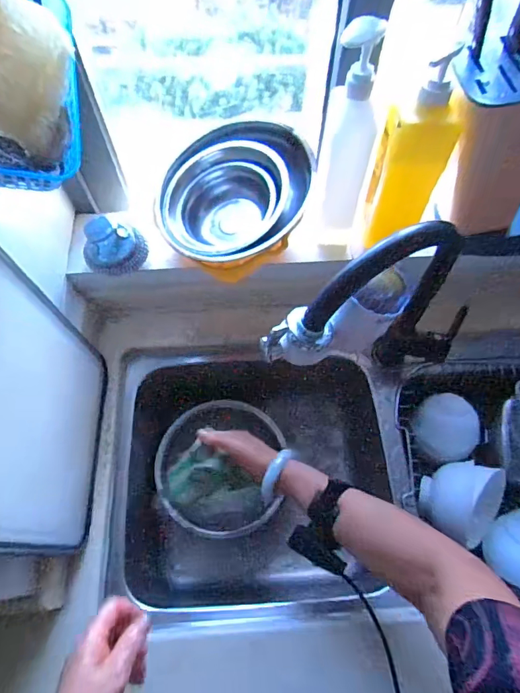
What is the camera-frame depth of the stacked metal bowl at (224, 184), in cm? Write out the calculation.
Edge pixels: (158, 194), (309, 194)
True size across the line of sight ≈ 21.5 cm
Size in the image = 309 - 158 = 151 px
Focal length ≈ 430 px
Depth = focal length · true size / size in the image = 430 · 21.5 / 151 = 61.2 cm
